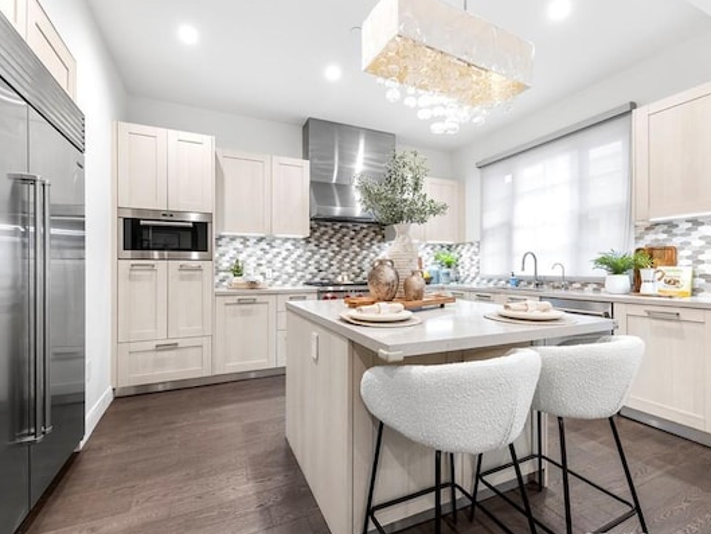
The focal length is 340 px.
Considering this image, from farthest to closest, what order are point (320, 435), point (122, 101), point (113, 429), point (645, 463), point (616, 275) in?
point (122, 101) > point (616, 275) > point (113, 429) > point (645, 463) > point (320, 435)

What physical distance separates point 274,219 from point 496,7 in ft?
8.81

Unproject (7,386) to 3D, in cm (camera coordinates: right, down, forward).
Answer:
(-125, 43, 122)

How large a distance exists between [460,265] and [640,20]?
3303 mm

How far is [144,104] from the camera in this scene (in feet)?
11.9

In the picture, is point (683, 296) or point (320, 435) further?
point (683, 296)

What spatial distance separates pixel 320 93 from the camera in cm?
352

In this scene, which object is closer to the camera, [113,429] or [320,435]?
[320,435]

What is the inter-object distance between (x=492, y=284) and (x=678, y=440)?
8.35ft

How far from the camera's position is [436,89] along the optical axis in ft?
5.65

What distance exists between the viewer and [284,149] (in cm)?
429

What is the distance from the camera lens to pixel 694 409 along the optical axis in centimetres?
220

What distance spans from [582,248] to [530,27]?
82.6 inches

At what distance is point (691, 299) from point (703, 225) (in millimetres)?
768

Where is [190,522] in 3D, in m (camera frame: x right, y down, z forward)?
(-0.72, 1.11, 1.49)

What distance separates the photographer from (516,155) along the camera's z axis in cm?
421

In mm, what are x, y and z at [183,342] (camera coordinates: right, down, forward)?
(-1596, 696, 3184)

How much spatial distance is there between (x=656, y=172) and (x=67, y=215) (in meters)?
3.89

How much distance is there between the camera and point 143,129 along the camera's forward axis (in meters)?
3.10

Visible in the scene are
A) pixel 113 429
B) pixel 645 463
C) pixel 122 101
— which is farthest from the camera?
pixel 122 101

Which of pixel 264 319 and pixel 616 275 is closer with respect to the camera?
pixel 616 275

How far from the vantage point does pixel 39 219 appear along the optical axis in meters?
1.41

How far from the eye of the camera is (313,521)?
1.50 metres
